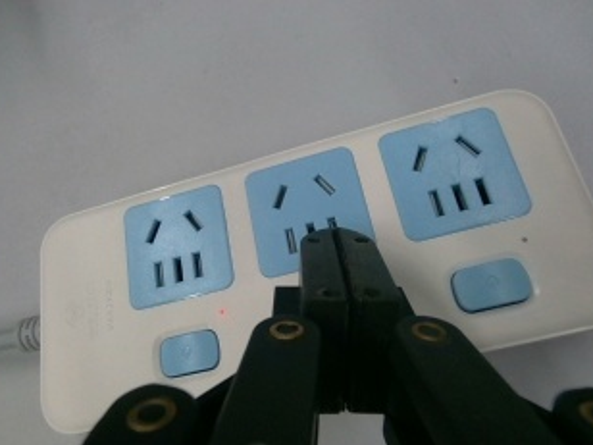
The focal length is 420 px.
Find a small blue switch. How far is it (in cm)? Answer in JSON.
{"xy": [489, 284], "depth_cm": 10.7}
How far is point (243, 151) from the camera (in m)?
0.17
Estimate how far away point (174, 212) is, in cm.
13.3
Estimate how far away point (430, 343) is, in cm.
6.5
